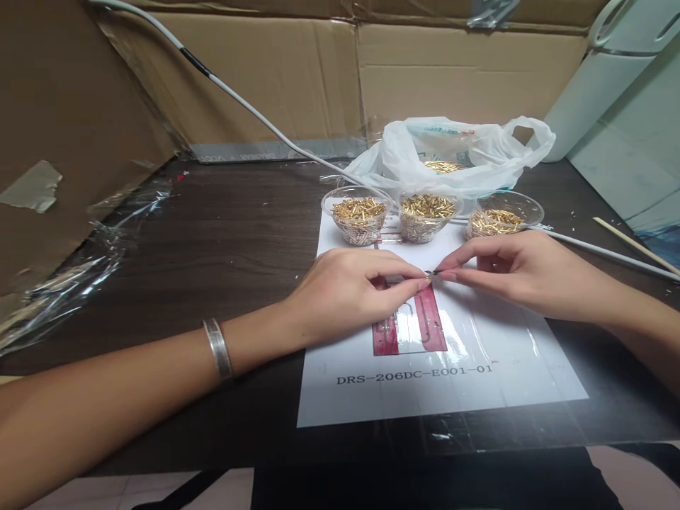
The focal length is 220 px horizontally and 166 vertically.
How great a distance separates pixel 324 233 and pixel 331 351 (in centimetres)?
16.1

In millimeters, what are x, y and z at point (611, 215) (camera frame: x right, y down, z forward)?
(360, -70, 231)

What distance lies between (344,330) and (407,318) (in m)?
0.068

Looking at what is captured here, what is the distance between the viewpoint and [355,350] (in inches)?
7.10

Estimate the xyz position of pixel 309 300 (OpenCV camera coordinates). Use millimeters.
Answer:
(-19, 40, 155)

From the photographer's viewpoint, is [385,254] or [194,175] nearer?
[385,254]

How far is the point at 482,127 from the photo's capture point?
0.884 feet

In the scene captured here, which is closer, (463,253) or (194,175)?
(463,253)

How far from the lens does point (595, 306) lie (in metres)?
0.105

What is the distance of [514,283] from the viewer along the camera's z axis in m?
0.128

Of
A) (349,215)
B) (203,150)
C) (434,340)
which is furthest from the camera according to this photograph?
(203,150)

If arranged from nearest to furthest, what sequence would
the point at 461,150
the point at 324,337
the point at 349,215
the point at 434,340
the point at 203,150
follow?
the point at 324,337
the point at 434,340
the point at 349,215
the point at 461,150
the point at 203,150

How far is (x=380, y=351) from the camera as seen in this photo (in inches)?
6.95

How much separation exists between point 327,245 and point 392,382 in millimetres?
176

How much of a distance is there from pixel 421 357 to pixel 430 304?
0.057 metres

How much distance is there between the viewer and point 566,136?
27.6 centimetres

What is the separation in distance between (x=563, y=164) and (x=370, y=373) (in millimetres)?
505

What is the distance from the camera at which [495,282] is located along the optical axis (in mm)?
137

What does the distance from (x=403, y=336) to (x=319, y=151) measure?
35.8 centimetres

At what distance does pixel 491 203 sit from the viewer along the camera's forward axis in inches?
10.44

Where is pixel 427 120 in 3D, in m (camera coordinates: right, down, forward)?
(0.119, -0.247, 0.287)

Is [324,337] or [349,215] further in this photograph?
[349,215]

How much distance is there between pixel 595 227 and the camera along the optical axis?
0.223m
